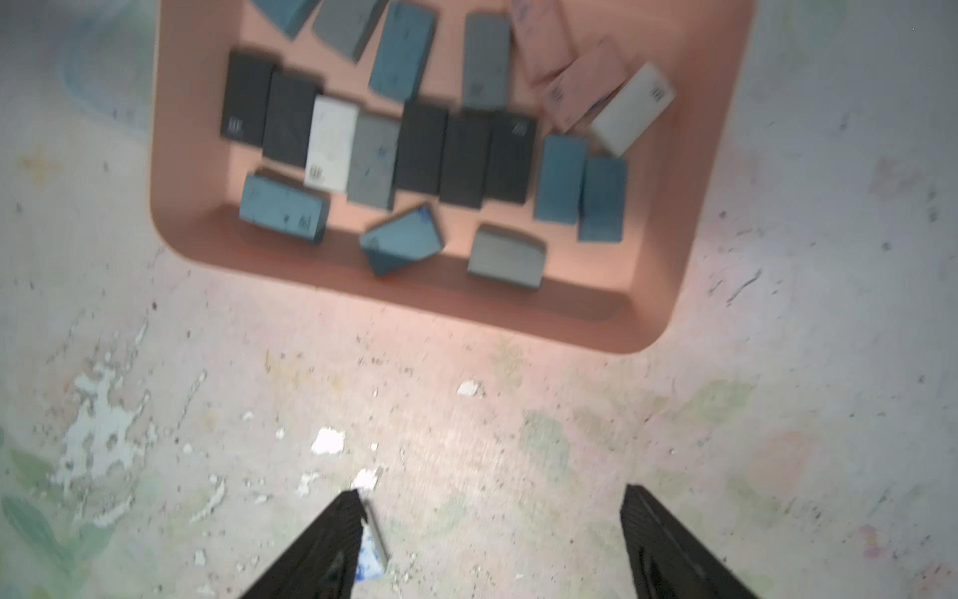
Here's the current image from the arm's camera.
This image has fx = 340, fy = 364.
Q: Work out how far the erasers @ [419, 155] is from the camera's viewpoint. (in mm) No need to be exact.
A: 193mm
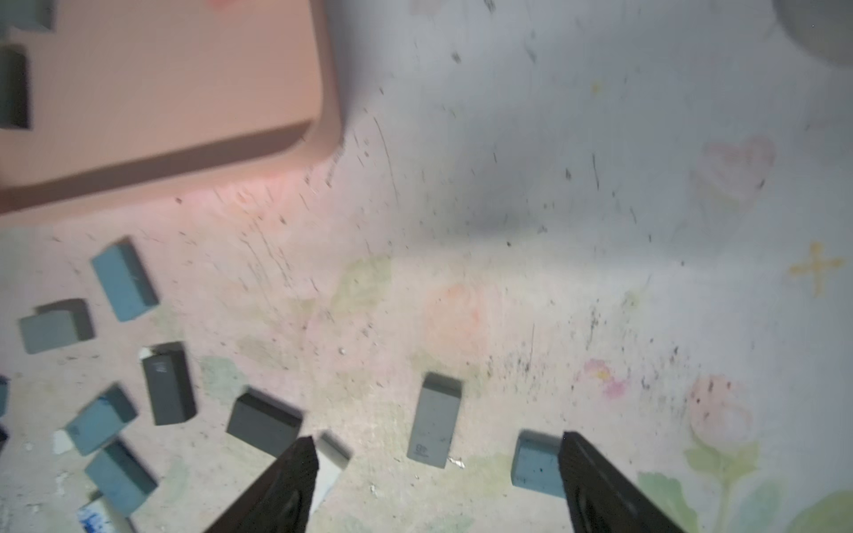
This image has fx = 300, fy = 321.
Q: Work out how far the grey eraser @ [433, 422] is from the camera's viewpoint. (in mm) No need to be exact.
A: 185mm
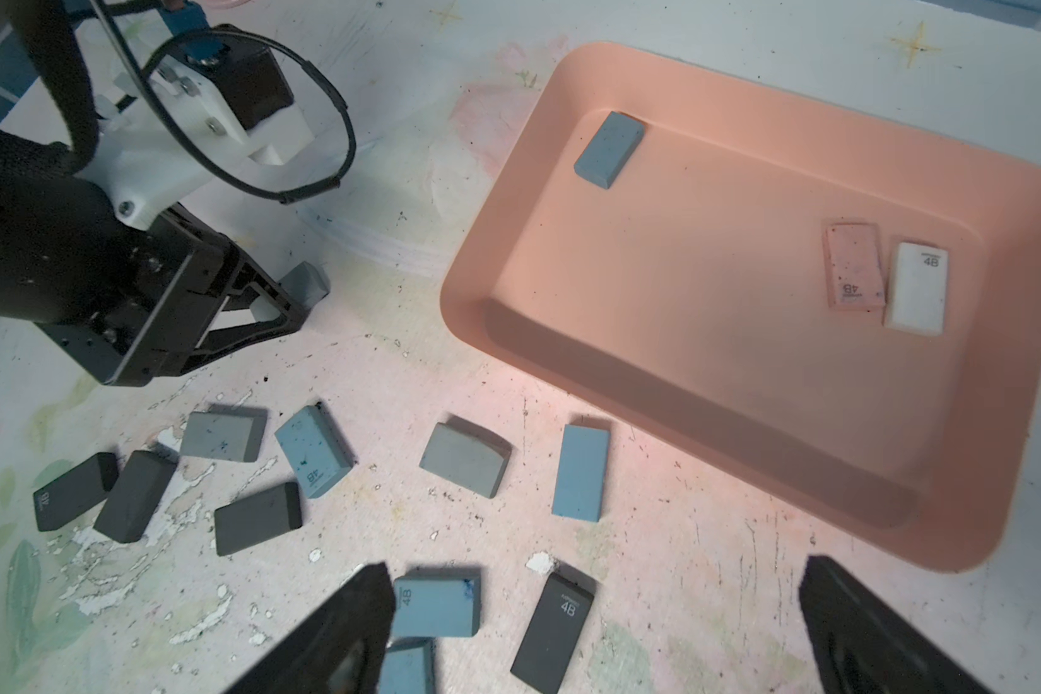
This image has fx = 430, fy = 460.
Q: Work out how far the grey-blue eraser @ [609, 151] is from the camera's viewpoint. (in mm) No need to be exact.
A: 274mm
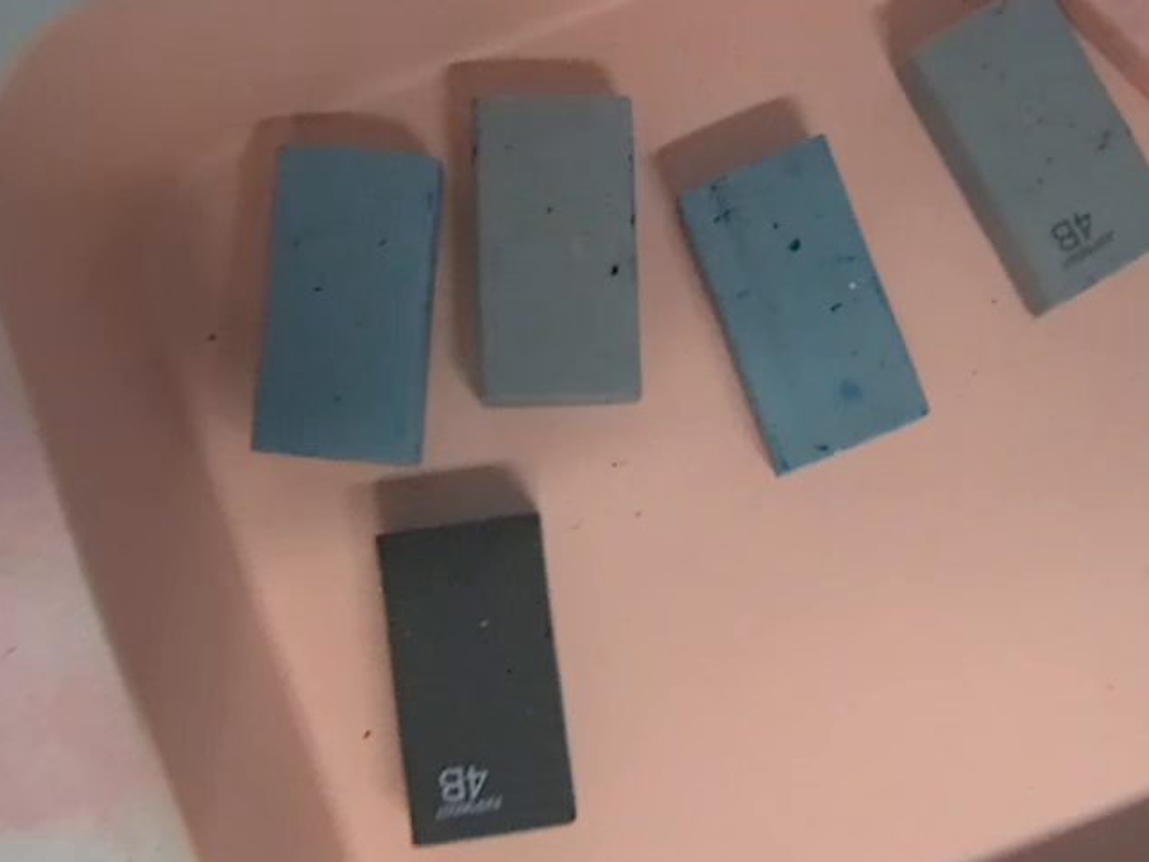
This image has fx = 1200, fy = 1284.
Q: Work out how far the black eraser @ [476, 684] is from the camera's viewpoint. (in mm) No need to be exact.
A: 180mm
